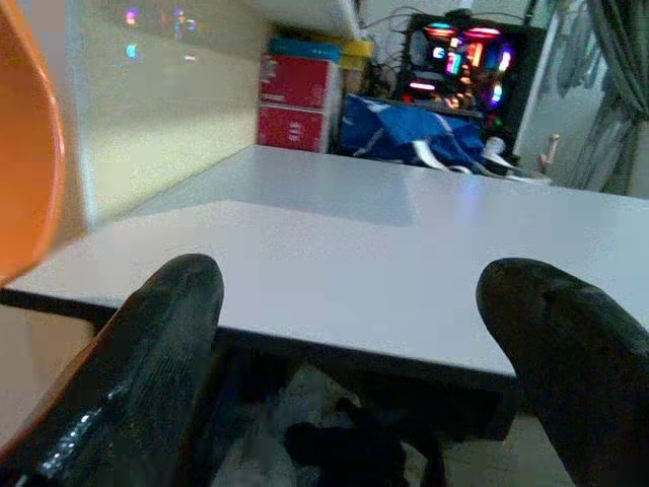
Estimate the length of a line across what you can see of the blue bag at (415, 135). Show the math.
Actual span ≈ 37.6 cm
Opposite edges: (341, 124), (483, 146)
Span in pixels = √((483 − 341)² + (146 − 124)²) = 144 px
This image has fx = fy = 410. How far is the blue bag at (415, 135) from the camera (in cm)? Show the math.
Depth = focal length × actual span / span in pixels = 410 × 37.6 / 144 = 107.1 cm
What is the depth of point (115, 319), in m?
0.07
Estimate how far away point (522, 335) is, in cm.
8.5
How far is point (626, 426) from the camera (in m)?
0.06
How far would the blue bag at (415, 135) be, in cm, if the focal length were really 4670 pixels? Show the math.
Depth = focal length × actual span / span in pixels = 4670 × 37.6 / 144 = 1219.4 cm
